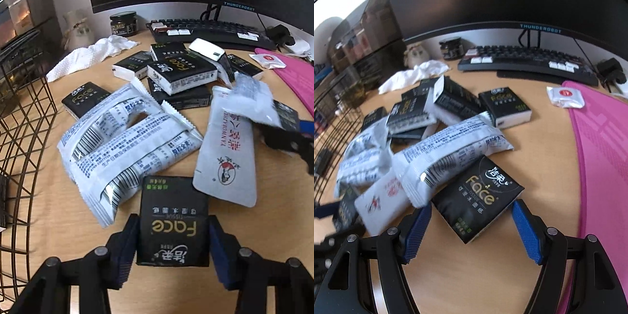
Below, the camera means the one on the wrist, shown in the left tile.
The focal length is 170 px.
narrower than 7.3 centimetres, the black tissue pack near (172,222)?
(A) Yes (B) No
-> (A) Yes
